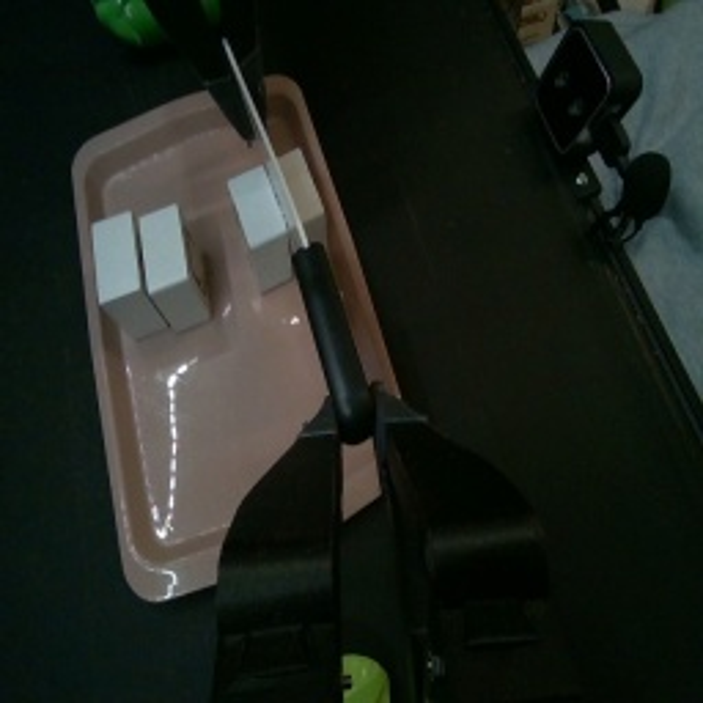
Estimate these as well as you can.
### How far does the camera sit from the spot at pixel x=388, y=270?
25.7 centimetres

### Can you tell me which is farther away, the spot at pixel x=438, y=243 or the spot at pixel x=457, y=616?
The spot at pixel x=438, y=243

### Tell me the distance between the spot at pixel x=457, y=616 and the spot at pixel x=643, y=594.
19.7 centimetres

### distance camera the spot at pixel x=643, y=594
21.1 centimetres

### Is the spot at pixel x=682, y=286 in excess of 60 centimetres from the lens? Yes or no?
No

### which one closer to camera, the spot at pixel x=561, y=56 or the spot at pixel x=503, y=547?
The spot at pixel x=503, y=547

